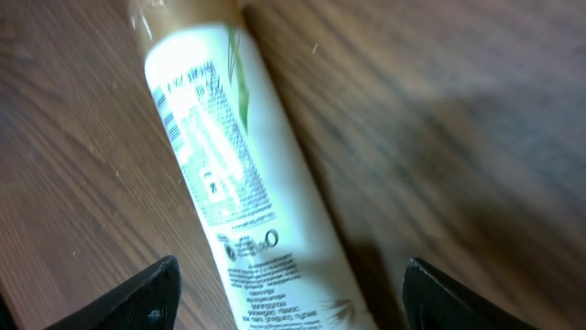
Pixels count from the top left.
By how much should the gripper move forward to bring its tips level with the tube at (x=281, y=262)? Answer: around 0.011 meters
